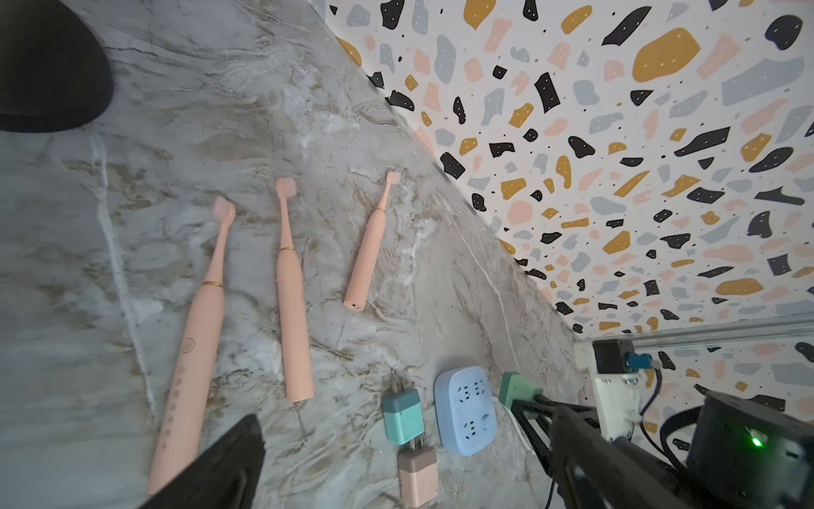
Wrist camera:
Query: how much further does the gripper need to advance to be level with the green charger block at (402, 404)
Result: around 15.6 centimeters
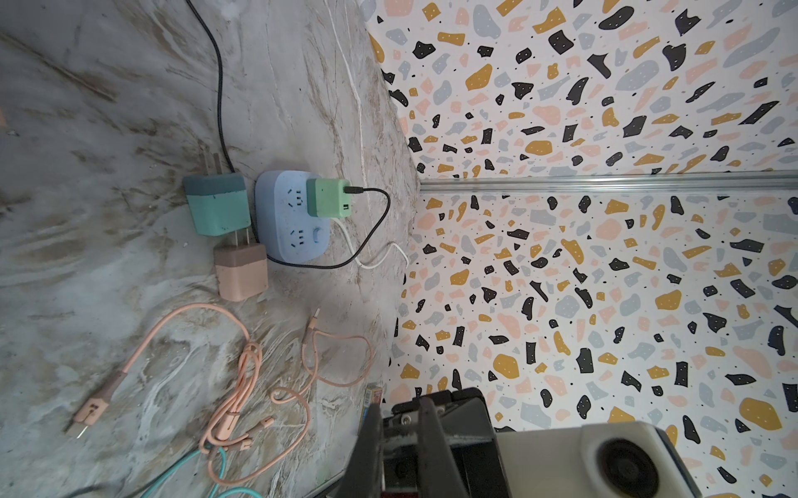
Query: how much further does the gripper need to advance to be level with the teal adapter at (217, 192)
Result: around 16.3 centimeters
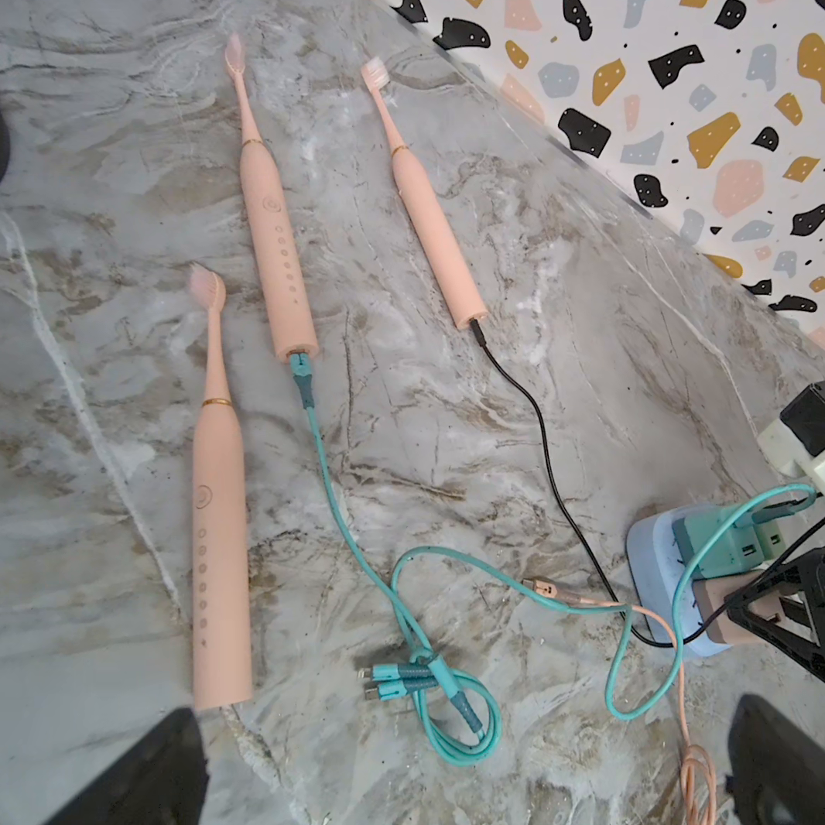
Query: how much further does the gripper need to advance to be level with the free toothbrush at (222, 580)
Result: around 12.4 centimeters
